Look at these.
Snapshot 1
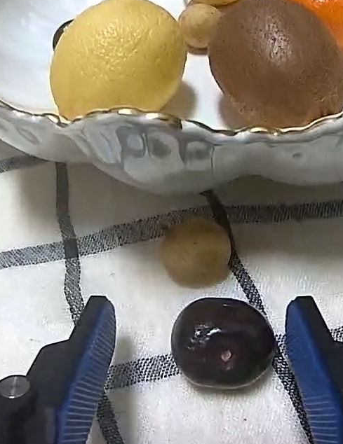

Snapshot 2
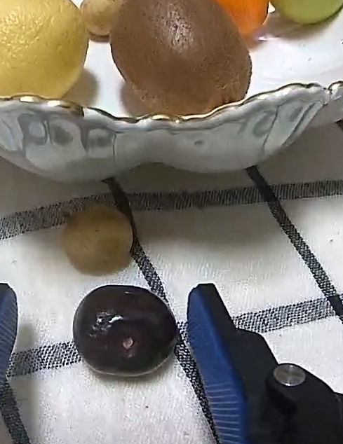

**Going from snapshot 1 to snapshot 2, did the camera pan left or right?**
Right

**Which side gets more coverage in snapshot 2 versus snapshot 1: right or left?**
Right

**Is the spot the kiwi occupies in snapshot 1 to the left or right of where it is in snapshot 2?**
Right

